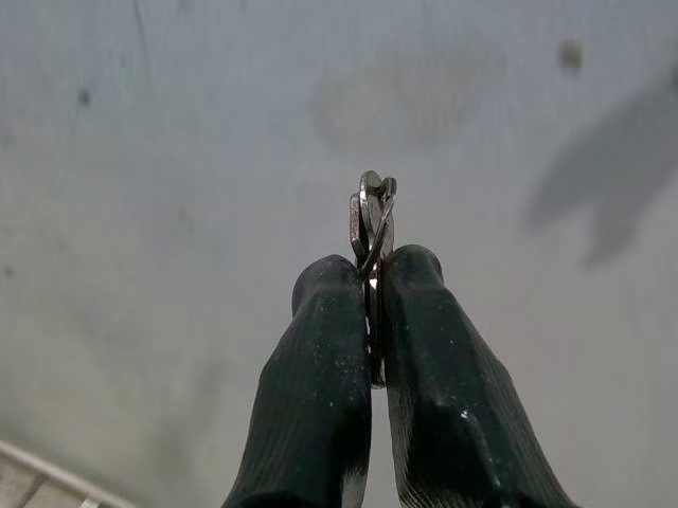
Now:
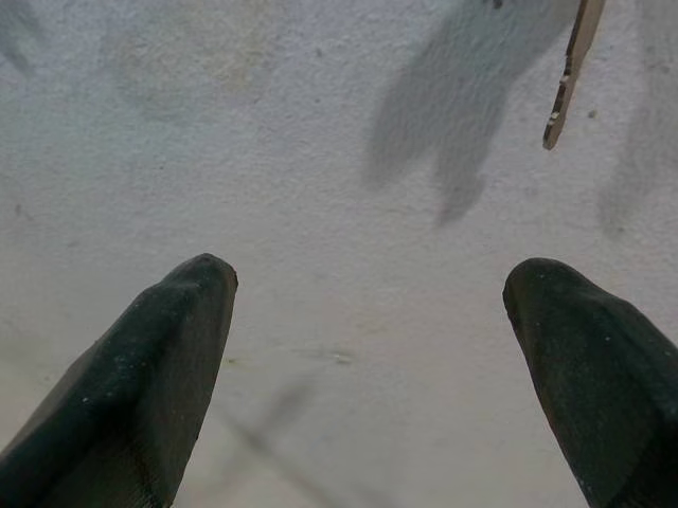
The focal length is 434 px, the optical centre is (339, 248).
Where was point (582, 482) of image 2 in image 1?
on the gripper
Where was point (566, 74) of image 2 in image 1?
out of view
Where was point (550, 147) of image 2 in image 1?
out of view
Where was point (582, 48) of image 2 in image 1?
out of view
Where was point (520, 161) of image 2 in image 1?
out of view
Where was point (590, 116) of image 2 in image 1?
out of view
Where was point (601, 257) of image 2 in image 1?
out of view
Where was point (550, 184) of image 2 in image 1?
out of view
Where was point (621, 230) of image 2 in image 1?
out of view
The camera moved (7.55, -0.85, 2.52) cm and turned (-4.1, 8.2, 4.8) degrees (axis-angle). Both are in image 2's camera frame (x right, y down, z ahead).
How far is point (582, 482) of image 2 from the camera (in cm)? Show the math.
Same point in image 1: it moves with the camera, so can't triangulate
Depth by eye: about 7.4 cm
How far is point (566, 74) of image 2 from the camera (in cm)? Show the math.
Same point in image 1: out of view, so can't triangulate
Depth by eye: about 11.4 cm
